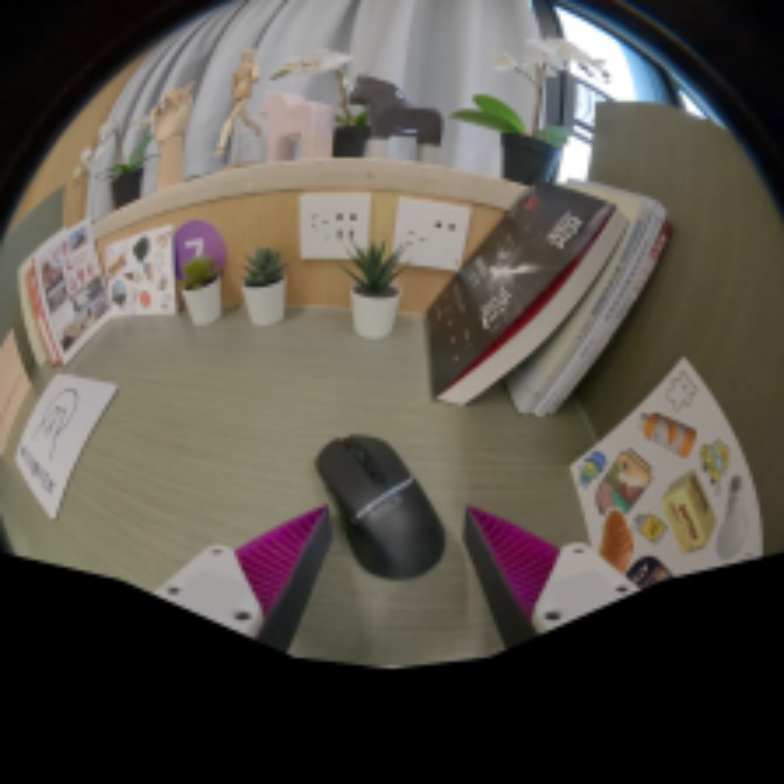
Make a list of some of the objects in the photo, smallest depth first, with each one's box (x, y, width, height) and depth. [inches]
1. black computer mouse: [315, 434, 129, 144]; 6.5 in
2. white book: [536, 220, 136, 196]; 9.2 in
3. black hardcover book: [427, 182, 189, 214]; 9.8 in
4. white book: [504, 182, 161, 231]; 10.7 in
5. small potted succulent: [343, 242, 63, 98]; 12.6 in
6. white power outlet: [301, 192, 70, 67]; 12.7 in
7. white power outlet: [396, 196, 76, 74]; 12.9 in
8. small potted succulent: [182, 256, 38, 70]; 12.9 in
9. small potted succulent: [242, 248, 45, 78]; 13.5 in

